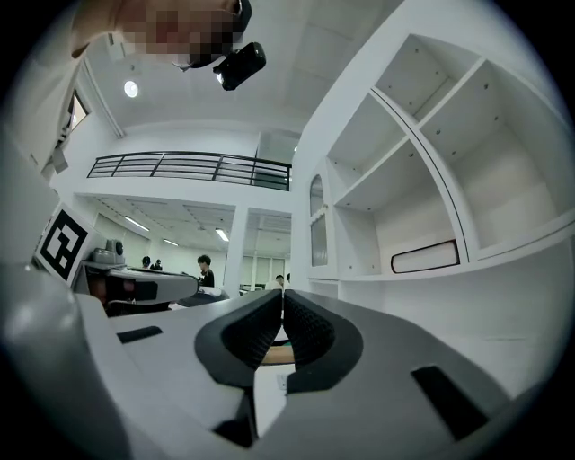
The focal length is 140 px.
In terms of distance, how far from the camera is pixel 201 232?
430.9 centimetres

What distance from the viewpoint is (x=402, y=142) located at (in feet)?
0.854

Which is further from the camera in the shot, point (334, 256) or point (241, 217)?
point (241, 217)

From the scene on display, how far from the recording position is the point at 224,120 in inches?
122.94

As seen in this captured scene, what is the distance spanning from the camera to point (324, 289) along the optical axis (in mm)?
722

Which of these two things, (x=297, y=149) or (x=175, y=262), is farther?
(x=175, y=262)

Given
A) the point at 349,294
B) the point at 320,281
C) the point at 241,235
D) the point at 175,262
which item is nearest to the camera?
the point at 349,294

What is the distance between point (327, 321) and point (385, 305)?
679 mm

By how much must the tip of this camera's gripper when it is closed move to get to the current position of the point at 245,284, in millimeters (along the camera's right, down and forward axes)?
(-1752, 2571, 5342)

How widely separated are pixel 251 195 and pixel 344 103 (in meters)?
1.992

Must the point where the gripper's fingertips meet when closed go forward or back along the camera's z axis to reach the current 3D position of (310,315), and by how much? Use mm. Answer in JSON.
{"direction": "back", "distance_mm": 35}

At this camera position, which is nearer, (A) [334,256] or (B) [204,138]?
(A) [334,256]

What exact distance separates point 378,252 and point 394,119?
545 mm

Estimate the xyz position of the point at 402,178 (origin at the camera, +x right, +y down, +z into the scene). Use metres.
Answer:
(0.405, -0.158, 0.371)

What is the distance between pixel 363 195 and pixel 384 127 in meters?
0.370

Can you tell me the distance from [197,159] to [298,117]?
3.098 m

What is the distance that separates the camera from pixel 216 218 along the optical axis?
11.246 feet

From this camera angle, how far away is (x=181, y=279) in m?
0.121

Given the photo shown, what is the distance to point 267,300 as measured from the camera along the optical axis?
8.6 centimetres

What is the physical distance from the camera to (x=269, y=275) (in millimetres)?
5541

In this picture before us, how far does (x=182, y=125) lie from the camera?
9.772 ft

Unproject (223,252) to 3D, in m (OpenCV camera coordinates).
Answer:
(-2.991, 1.378, 6.007)

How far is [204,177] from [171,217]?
211.3 cm

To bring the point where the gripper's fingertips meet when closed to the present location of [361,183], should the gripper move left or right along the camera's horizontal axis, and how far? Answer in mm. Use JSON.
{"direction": "right", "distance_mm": 275}

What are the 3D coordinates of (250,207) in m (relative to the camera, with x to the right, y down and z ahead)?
(-0.642, -0.300, 2.349)

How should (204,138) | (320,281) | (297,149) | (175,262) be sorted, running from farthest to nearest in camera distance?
(175,262), (204,138), (297,149), (320,281)

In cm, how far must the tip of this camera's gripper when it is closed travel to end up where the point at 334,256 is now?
46.3
